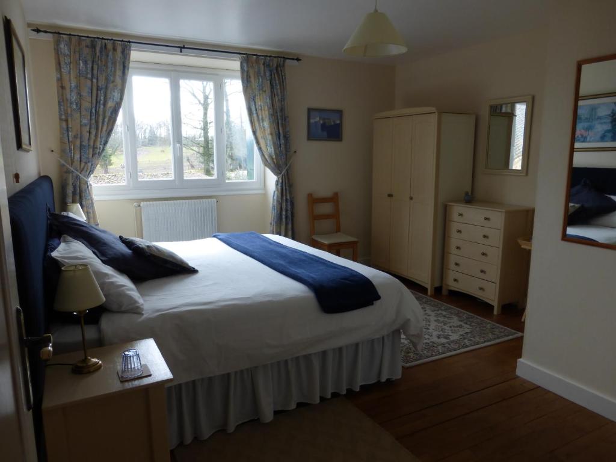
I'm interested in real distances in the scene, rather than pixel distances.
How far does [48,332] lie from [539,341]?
2652mm

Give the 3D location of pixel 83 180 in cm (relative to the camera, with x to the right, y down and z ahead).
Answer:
(-200, -45, 393)

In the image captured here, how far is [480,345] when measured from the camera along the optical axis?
3.28m

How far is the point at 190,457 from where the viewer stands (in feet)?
6.82

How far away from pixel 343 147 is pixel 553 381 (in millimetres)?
3382

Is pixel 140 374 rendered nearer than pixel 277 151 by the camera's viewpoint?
Yes

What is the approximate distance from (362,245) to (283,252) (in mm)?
2538

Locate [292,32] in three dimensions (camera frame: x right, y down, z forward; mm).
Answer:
(-140, -1807, 4027)

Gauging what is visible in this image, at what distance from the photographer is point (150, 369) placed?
63.1 inches

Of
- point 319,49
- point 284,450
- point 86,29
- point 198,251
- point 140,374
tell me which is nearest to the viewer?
point 140,374

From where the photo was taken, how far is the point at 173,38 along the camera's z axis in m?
4.20

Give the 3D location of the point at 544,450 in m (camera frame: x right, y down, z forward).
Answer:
(1.14, 1.06, 2.13)

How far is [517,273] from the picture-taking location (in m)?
3.97

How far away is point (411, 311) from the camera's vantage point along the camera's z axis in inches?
104

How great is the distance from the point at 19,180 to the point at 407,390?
2.52m

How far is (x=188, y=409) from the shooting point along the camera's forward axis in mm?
2162

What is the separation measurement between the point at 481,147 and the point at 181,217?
314cm

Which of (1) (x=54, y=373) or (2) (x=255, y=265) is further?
(2) (x=255, y=265)

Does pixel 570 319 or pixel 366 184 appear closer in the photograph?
pixel 570 319

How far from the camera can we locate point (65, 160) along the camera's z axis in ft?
12.7

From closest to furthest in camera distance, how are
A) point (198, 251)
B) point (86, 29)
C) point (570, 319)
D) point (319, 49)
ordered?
point (570, 319) → point (198, 251) → point (86, 29) → point (319, 49)

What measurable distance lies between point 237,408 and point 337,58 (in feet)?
13.2

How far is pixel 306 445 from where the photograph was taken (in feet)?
7.08
